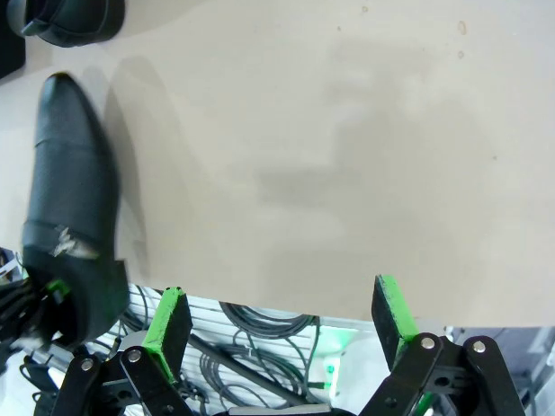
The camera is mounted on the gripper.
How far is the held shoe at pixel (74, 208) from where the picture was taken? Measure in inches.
roughly 10.1 inches
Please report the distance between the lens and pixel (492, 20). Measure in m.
roughly 0.186 metres
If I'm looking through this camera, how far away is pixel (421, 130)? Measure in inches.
roughly 9.4 inches
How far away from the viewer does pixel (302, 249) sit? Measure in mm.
roughly 305 millimetres
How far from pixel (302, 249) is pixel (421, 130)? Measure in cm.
roughly 15.1 centimetres
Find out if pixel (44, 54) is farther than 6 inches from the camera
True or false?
true
